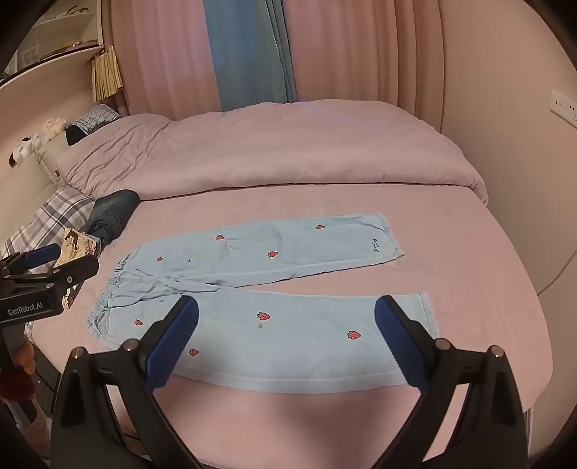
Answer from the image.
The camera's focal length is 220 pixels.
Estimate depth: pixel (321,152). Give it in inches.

The camera is 22.2in from pixel (321,152).

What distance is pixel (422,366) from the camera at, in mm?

I'd estimate 60mm.

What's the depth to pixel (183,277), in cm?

It's 38.8cm away.

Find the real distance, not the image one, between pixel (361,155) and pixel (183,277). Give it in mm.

Somewhere around 515mm.

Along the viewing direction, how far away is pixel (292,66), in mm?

Maybe 949mm.

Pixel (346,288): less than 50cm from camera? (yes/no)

Yes.

